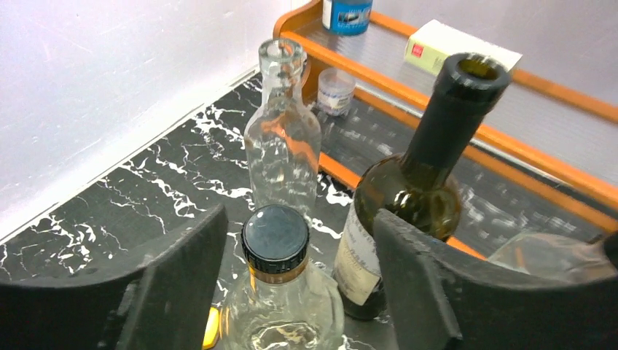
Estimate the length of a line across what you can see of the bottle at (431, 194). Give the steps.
Real size ≈ 6.2 cm
Endpoints: (382, 159), (459, 214)
Apparent size = sqrt((459 - 382)^2 + (214 - 159)^2) = 95 px
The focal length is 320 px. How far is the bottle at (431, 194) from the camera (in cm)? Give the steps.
Depth = focal length * real size / apparent size = 320 * 6.2 / 95 = 20.9 cm
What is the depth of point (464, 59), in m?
0.145
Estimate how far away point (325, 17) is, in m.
0.423
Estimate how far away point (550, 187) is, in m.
0.455
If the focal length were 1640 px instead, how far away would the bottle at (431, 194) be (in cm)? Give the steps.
Depth = focal length * real size / apparent size = 1640 * 6.2 / 95 = 107.0 cm
